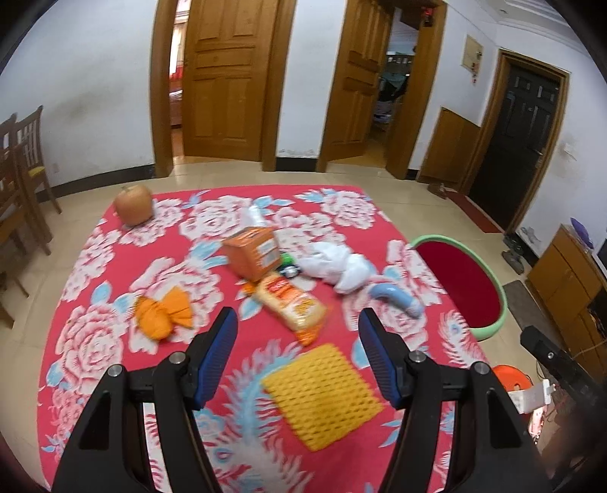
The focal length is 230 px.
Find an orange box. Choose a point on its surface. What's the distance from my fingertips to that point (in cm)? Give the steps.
Where the fingertips would meet: pixel (300, 311), depth ~ 13.1 cm
Orange box: pixel (251, 252), depth ~ 23.8 cm
Forward = object depth - fingertip depth = 23.8 - 13.1 = 10.7 cm
Right of the fingertips ~ -5.0 cm
Down from the fingertips ~ -3.3 cm
Distance = sqrt(forward**2 + right**2 + down**2) = sqrt(10.7**2 + (-5.0)**2 + (-3.3)**2) = 12.3 cm
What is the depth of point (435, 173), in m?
2.20
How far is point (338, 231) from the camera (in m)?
0.37
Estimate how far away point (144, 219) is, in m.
0.32
